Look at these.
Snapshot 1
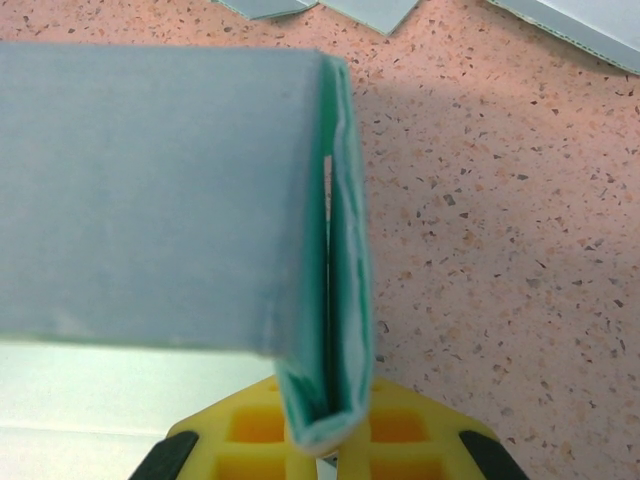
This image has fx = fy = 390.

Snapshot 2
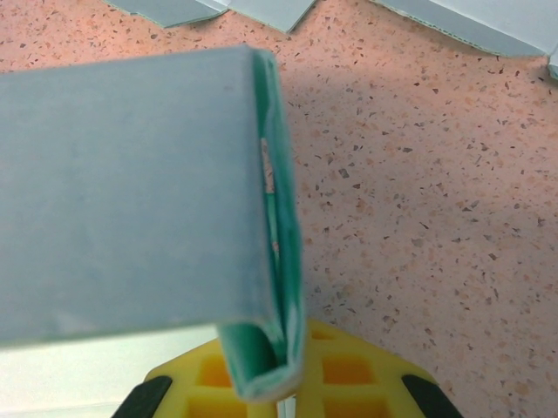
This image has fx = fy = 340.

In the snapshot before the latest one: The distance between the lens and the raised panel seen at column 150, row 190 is 7.0cm.
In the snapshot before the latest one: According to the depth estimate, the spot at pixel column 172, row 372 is 13.3cm from the camera.
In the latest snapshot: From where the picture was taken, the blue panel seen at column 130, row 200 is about 6.6cm away.
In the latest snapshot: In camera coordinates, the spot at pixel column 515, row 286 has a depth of 12.4cm.
